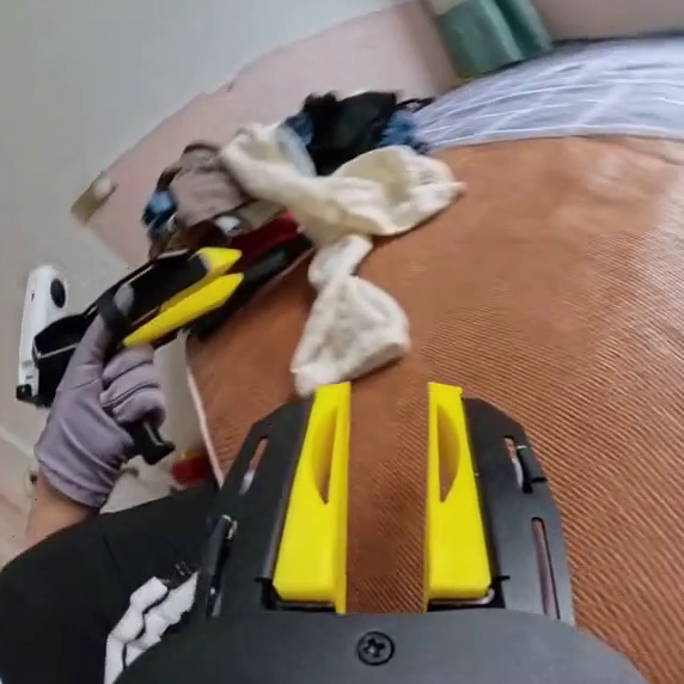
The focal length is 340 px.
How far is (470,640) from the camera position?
36 millimetres

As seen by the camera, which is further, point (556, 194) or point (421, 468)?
point (556, 194)

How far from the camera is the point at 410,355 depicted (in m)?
0.305

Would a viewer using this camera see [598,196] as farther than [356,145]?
No

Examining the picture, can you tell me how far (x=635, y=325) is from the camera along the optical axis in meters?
0.182

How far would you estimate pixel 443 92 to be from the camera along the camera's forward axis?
5.381ft

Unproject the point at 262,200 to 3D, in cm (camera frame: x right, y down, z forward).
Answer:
(-14.7, -25.3, 58.1)

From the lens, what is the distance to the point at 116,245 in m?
1.273

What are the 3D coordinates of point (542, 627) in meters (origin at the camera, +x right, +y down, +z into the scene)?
(0.031, 0.046, 0.035)

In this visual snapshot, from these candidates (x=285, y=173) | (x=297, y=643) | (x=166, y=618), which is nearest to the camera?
(x=297, y=643)

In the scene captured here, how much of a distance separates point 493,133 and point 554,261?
0.515 m

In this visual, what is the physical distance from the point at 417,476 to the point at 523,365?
0.373 feet

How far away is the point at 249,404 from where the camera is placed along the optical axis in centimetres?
42.2

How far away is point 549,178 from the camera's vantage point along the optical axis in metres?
0.376

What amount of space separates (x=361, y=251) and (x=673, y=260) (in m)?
0.398

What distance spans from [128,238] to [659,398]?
1666mm

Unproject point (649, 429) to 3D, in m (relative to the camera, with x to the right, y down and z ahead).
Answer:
(0.178, 0.046, 0.136)

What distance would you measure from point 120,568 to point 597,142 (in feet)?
2.509

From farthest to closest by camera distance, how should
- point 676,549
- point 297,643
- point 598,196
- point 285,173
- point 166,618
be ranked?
point 285,173, point 598,196, point 166,618, point 676,549, point 297,643

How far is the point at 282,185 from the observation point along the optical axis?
54.8 cm

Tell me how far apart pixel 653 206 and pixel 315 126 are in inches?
24.55

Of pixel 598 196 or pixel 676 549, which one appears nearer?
pixel 676 549

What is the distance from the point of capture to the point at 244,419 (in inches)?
16.03
